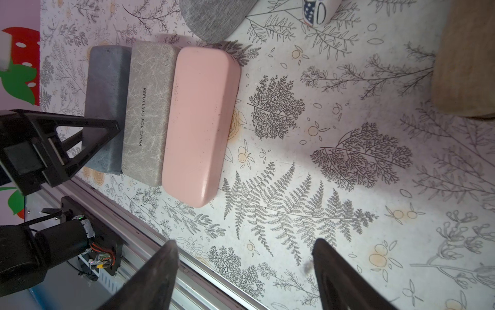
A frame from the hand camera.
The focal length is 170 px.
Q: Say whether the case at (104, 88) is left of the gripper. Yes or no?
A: Yes.
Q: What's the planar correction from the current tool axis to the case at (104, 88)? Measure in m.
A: 0.195m to the left; 0.055m up.
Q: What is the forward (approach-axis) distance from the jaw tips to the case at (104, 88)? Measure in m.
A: 0.185m.
